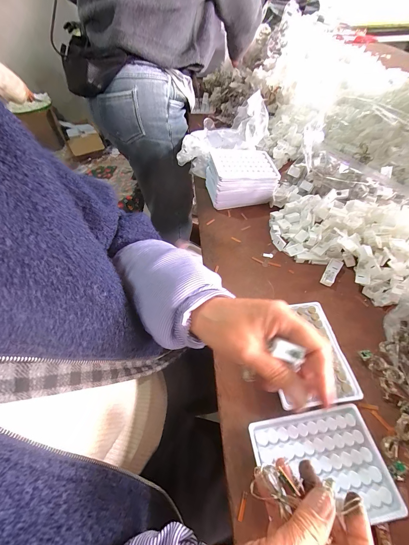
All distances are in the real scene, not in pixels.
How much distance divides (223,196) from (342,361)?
35.5 cm

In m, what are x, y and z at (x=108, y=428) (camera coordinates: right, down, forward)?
(-0.106, 0.171, 0.256)

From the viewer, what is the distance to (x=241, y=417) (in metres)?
0.28

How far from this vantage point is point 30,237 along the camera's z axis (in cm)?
18.1

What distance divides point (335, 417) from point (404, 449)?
0.07 m

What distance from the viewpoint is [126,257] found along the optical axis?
0.29 meters

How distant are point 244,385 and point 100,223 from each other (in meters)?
0.27

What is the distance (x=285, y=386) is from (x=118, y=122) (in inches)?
31.07

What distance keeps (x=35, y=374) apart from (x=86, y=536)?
0.12 metres

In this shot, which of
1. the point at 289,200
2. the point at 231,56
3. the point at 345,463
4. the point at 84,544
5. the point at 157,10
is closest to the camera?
the point at 84,544

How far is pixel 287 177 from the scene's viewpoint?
542mm

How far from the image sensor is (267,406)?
0.28 m

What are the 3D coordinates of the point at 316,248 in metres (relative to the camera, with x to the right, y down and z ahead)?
(0.204, -0.044, 0.425)

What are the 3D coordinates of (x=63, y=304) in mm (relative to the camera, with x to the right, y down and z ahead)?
(-123, 28, 202)

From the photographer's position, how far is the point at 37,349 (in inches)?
7.31

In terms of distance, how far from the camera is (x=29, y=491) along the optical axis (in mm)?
164

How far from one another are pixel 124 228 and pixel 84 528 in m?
0.29

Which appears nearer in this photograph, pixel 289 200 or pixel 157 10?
pixel 289 200

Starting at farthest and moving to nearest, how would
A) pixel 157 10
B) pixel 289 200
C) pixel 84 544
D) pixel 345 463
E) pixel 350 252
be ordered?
1. pixel 157 10
2. pixel 289 200
3. pixel 350 252
4. pixel 345 463
5. pixel 84 544

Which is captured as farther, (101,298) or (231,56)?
(231,56)

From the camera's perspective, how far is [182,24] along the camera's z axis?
0.63 metres

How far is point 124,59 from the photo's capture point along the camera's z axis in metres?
0.61

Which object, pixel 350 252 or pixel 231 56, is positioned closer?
pixel 350 252
